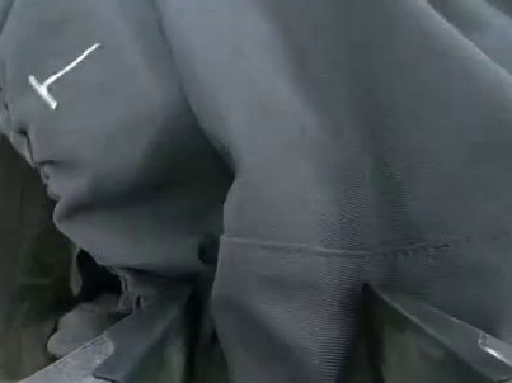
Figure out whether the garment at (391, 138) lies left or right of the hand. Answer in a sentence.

Measured against the claw, the garment at (391, 138) lies right.

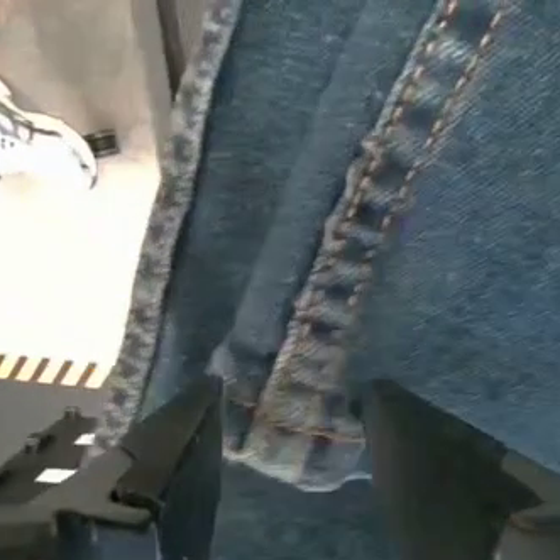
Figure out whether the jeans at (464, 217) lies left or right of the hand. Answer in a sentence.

Measured against the claw, the jeans at (464, 217) lies right.

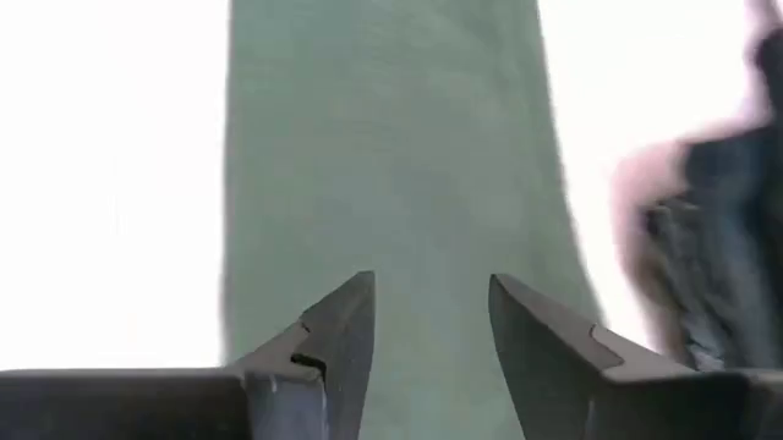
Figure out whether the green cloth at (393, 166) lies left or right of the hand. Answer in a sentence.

Measured against the claw, the green cloth at (393, 166) lies left.

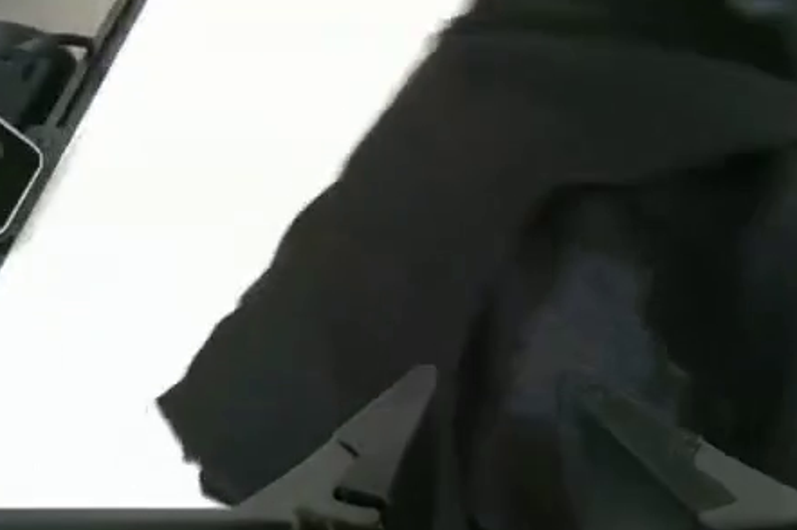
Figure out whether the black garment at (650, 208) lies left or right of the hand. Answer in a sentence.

Measured against the claw, the black garment at (650, 208) lies right.

